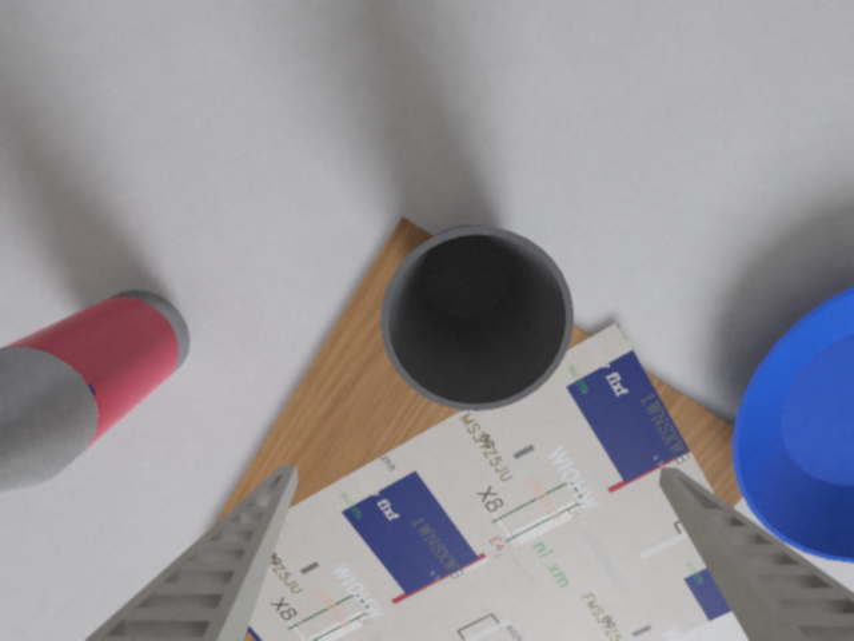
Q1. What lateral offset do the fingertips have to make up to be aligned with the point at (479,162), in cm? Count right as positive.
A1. +1.4

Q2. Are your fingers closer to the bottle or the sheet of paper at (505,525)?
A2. bottle

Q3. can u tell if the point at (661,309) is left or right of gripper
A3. right

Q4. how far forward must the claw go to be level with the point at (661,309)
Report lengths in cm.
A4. 19.0

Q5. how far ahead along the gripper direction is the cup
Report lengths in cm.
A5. 18.1

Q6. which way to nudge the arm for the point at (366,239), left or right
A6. left

